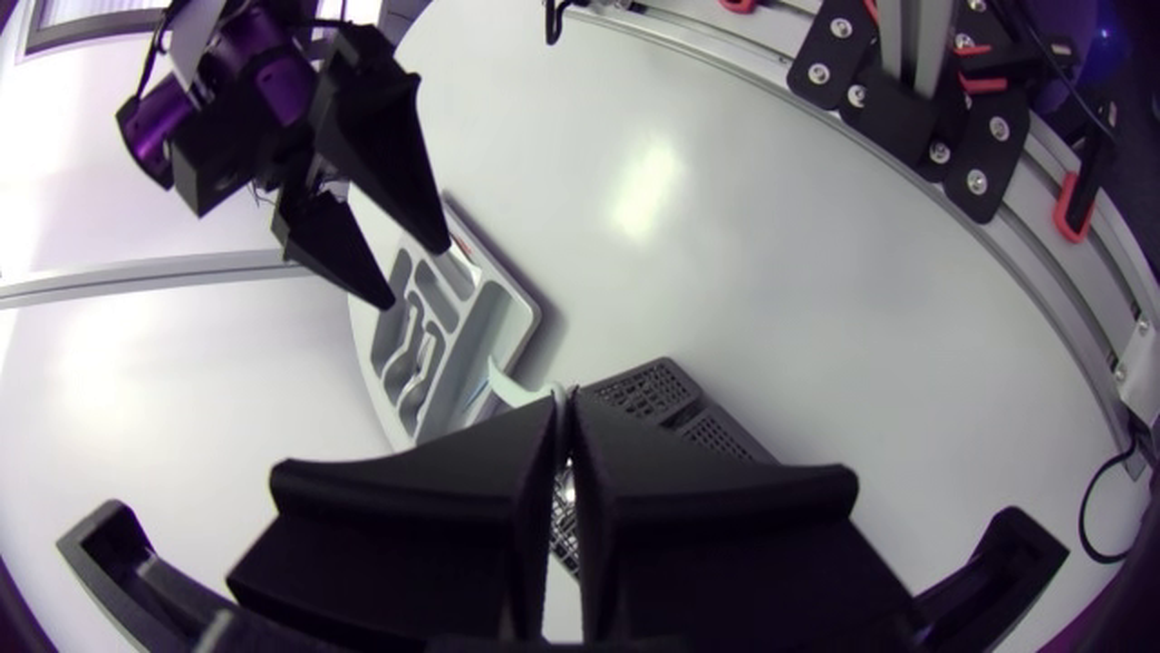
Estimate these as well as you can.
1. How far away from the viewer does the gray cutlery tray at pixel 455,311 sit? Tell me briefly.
The gray cutlery tray at pixel 455,311 sits about 53.8 cm away.
